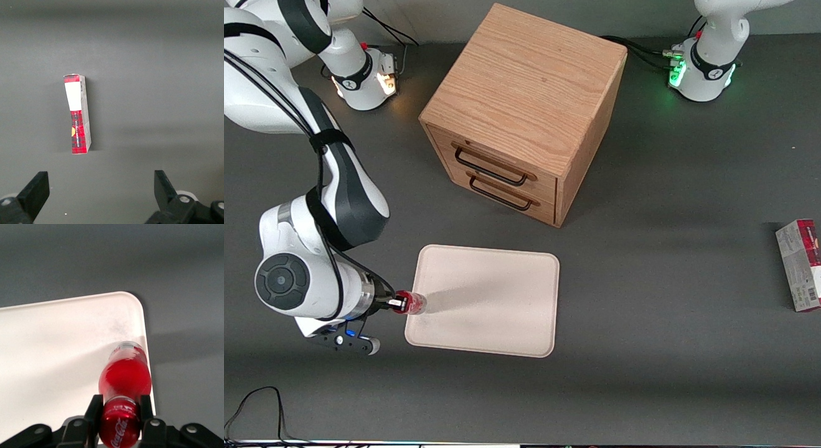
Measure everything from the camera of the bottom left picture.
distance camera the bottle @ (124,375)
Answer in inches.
7.0

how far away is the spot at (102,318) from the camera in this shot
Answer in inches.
13.4

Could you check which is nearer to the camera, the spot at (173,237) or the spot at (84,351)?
spot at (173,237)

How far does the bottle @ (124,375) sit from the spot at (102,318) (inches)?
7.0

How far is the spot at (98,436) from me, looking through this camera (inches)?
5.3

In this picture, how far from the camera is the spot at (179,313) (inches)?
13.0

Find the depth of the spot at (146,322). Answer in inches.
13.4

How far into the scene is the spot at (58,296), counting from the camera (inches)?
13.4

